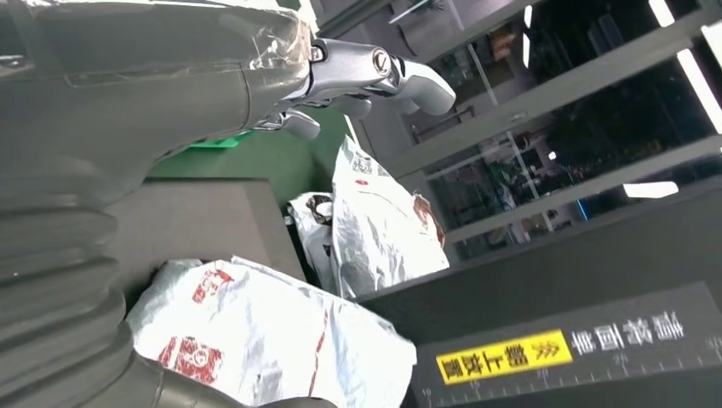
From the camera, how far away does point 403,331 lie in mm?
287
